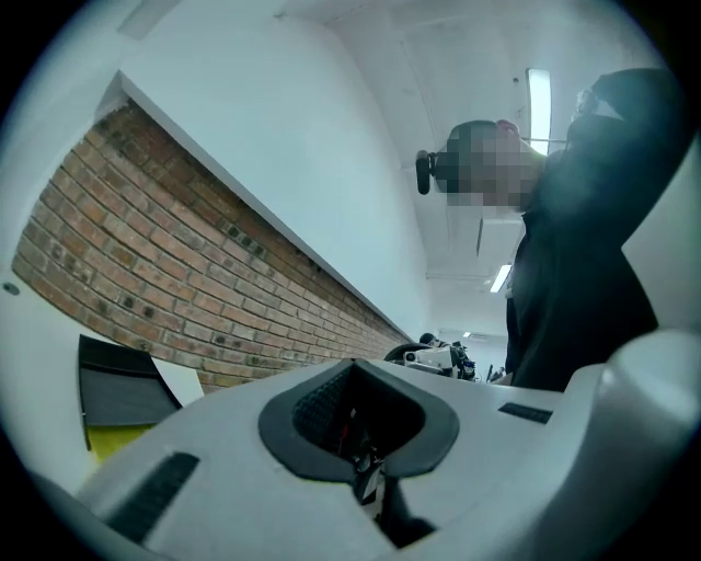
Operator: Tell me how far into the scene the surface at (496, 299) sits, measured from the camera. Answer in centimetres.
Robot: roughly 316.0 centimetres
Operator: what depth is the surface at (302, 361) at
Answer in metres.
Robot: roughly 0.929 metres
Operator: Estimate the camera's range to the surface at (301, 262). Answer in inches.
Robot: roughly 35.2 inches
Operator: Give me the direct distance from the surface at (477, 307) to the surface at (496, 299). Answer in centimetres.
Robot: roughly 57.6 centimetres
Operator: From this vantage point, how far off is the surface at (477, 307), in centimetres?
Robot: roughly 364.5 centimetres
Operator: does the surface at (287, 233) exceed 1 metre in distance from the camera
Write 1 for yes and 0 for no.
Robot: 0
